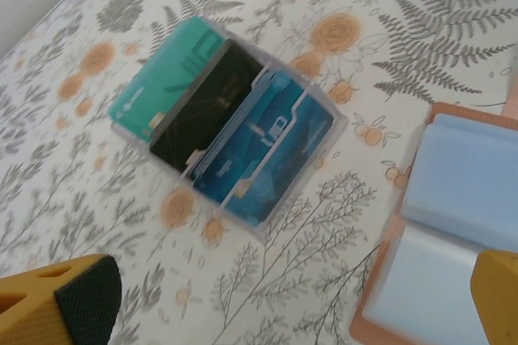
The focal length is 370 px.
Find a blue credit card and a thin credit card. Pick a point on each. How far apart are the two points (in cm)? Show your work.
Blue credit card: at (256, 164), depth ≈ 23.9 cm
Thin credit card: at (196, 120), depth ≈ 24.1 cm
Gap across the image ≈ 4.9 cm
Depth gap = 24.1 − 23.9 = 0.2 cm
Distance = √(gap across the image² + depth gap²) = √(4.9² + 0.2²) = 4.9 cm
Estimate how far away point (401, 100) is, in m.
0.26
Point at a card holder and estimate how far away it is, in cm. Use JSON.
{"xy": [491, 175], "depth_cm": 21.3}
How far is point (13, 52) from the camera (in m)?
0.43
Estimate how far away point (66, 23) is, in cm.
42.4
